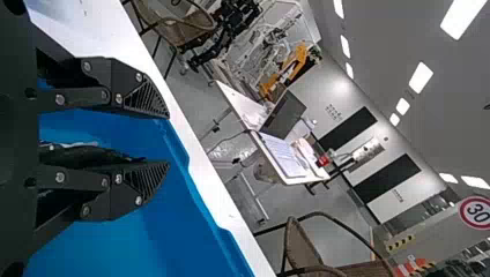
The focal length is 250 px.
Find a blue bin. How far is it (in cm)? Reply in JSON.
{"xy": [168, 240], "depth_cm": 25.8}
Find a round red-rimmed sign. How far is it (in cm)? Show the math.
Position in the image: (475, 204)
Edges: (474, 196), (474, 227)
Apparent span = 227 - 196 = 31 px
Real span ≈ 43.8 cm
Distance = focal length · real span / apparent span = 250 · 43.8 / 31 = 353.2 cm
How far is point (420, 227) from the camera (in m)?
6.485
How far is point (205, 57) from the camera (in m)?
3.350
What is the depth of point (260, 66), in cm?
542.3
